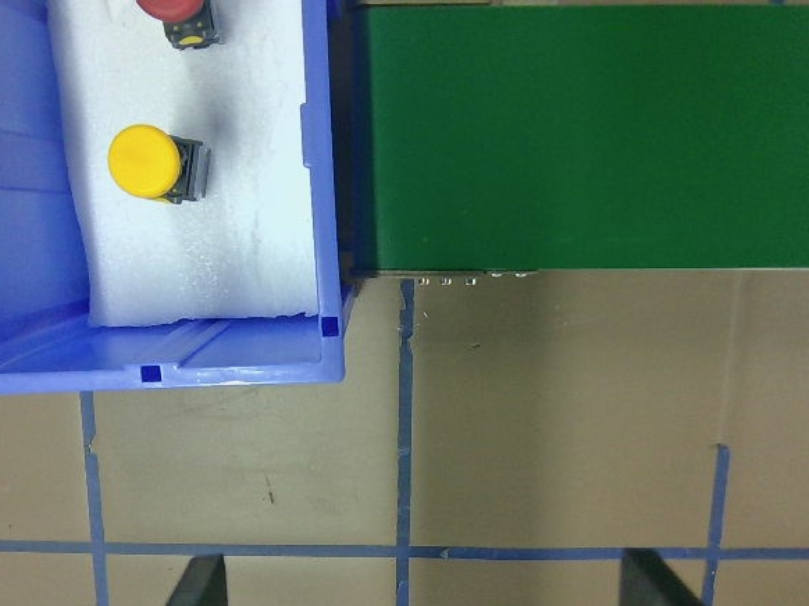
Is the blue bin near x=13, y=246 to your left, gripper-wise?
yes
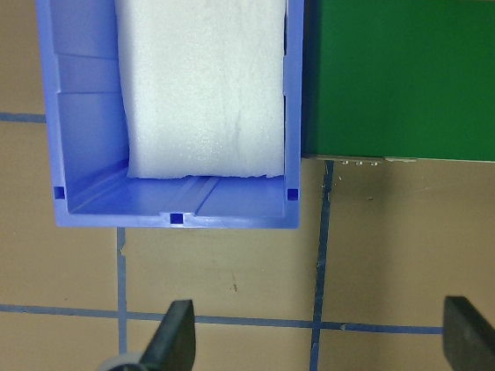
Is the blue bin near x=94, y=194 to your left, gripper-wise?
yes
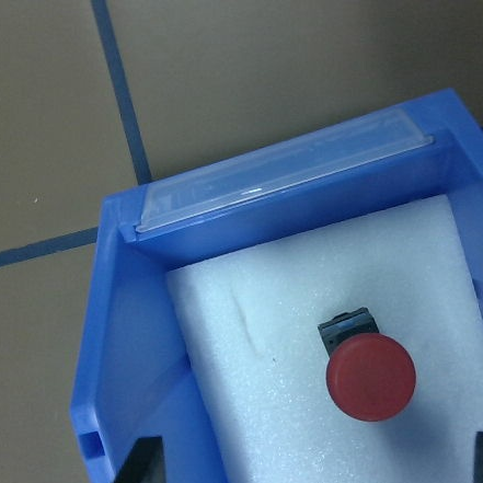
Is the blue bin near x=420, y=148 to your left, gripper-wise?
no
